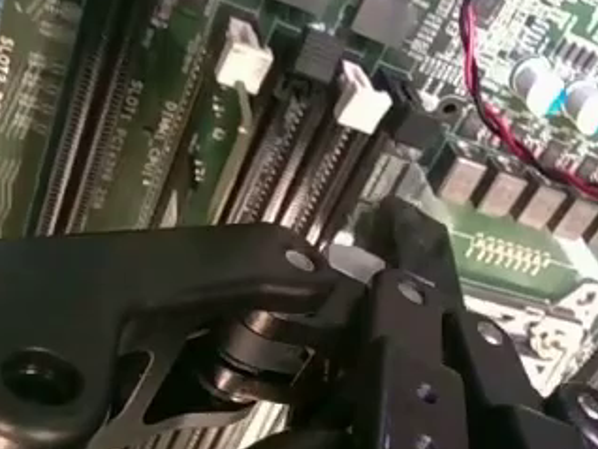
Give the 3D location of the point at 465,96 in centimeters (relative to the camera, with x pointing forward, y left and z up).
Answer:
(14.3, -3.2, 2.5)

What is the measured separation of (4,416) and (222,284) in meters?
0.036

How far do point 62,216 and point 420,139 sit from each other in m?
0.065

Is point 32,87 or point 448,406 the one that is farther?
point 32,87

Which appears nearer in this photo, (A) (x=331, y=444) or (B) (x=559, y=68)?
(A) (x=331, y=444)

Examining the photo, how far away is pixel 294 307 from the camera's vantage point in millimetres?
105

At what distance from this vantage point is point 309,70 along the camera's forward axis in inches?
4.52

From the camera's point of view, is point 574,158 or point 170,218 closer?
point 170,218

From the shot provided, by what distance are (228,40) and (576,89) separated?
2.77 inches

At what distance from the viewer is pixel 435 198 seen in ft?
0.510

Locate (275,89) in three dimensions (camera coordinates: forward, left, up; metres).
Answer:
(0.120, 0.003, 0.021)

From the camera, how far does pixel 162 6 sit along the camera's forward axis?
0.411ft

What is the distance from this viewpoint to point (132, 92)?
0.134 meters

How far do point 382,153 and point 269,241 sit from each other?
0.044m

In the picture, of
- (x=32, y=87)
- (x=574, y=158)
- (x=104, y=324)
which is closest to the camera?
(x=104, y=324)

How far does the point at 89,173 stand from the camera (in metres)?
0.134

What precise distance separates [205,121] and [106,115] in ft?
0.057

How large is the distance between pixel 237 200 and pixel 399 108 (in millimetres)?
40

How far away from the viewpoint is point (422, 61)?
137 millimetres

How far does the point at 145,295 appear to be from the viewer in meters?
0.086

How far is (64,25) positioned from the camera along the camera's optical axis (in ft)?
0.411

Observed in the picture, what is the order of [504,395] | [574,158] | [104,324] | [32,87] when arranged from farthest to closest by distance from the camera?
1. [574,158]
2. [32,87]
3. [504,395]
4. [104,324]

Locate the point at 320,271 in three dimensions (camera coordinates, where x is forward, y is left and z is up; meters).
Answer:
(0.112, -0.003, -0.007)
